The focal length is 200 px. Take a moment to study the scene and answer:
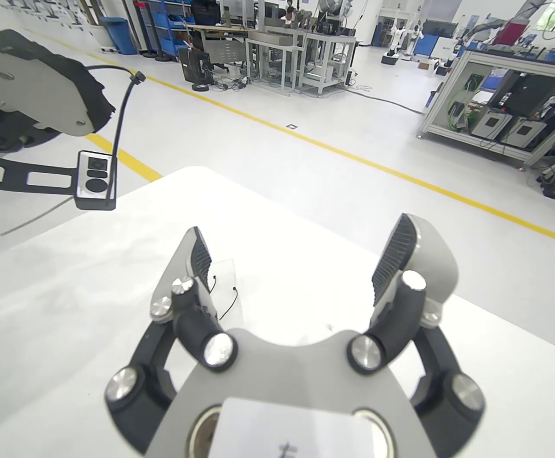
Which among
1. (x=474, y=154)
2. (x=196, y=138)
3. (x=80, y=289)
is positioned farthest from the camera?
(x=474, y=154)

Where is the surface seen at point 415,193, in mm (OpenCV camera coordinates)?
(1125, -190, 1784)

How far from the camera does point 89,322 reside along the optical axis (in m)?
0.274

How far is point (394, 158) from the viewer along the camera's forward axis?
2.197 meters

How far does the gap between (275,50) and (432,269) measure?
4631 mm

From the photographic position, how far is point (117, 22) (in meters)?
3.550

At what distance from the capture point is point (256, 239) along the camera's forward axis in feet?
1.362

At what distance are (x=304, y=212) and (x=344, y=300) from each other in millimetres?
1158

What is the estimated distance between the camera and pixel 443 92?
7.452ft

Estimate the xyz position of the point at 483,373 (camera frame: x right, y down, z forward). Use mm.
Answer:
(277, 233, 282)

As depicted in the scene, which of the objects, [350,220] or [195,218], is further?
[350,220]

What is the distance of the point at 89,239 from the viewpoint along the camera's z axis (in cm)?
36.5

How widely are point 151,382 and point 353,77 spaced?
5.567 metres

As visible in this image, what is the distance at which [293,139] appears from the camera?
225.3cm

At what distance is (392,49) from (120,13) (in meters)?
6.410

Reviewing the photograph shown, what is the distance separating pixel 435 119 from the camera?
2.473 metres

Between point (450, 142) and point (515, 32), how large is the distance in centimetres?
113.0

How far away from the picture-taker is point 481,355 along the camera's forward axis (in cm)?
29.8

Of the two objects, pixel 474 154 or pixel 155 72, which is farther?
pixel 155 72

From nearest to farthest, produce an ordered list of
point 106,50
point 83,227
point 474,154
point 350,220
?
1. point 83,227
2. point 350,220
3. point 474,154
4. point 106,50

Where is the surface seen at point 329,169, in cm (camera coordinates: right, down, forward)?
(35.1, -44.3, 191.2)

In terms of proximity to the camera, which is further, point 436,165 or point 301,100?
point 301,100

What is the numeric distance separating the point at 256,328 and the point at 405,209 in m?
1.683
